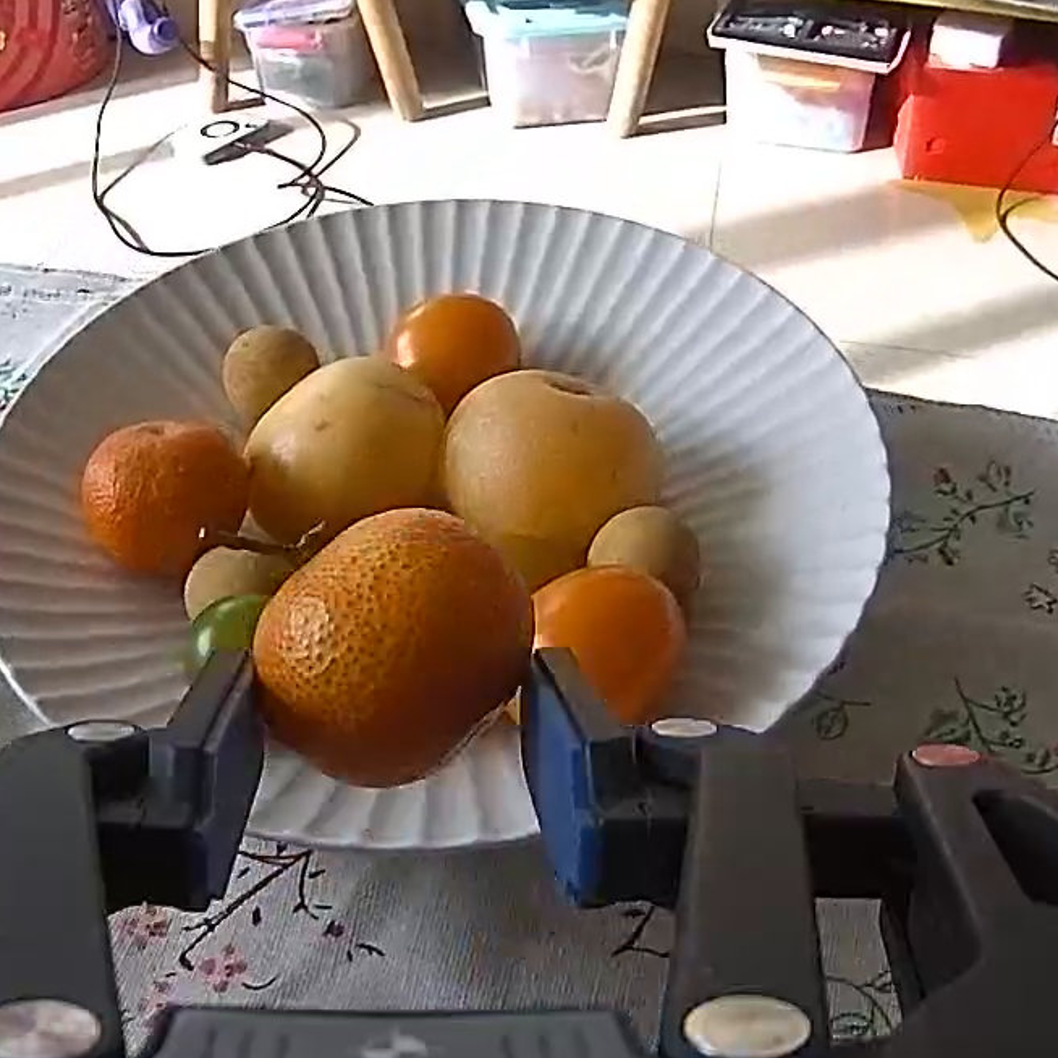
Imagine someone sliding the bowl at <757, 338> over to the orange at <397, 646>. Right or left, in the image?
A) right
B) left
B

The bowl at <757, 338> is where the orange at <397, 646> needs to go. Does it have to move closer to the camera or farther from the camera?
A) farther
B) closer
A

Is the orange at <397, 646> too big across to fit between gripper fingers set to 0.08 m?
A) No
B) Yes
A

